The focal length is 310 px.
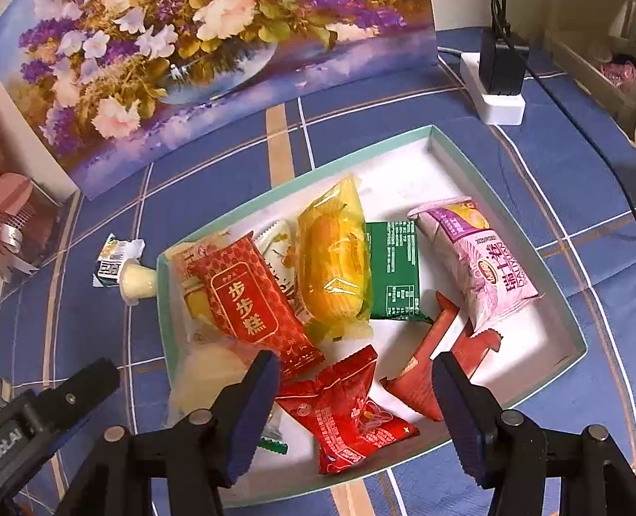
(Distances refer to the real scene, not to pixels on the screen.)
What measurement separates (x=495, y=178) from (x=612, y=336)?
0.583 ft

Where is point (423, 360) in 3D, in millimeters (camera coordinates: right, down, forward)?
(65, 64, 179)

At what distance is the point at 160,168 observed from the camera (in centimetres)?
39.8

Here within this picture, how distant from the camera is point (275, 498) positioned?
164 millimetres

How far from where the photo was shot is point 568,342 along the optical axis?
0.535 ft

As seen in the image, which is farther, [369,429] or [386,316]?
[386,316]

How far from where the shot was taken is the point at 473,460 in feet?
0.193

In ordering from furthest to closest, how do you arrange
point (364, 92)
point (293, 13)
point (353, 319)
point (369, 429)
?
1. point (364, 92)
2. point (293, 13)
3. point (353, 319)
4. point (369, 429)

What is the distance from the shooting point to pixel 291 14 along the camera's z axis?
282 millimetres

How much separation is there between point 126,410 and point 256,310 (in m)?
0.203

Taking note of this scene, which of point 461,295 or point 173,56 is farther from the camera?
point 173,56

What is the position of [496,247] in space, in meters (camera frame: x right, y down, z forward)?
(0.118, -0.008, 0.184)

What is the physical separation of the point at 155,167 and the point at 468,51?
0.485 meters

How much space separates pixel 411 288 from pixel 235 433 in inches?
6.16

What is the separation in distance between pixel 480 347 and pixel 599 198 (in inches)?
8.17

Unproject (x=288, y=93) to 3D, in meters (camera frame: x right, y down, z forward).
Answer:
(-0.044, -0.214, 0.367)

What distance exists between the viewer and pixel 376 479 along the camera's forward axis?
176 millimetres

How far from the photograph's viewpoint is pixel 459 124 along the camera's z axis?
0.285 m

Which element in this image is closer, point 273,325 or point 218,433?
point 218,433

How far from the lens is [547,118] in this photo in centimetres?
26.0

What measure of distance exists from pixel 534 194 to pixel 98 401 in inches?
13.81

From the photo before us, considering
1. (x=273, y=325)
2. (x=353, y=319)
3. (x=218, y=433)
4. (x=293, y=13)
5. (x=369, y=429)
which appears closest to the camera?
(x=218, y=433)

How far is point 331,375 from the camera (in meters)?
0.175
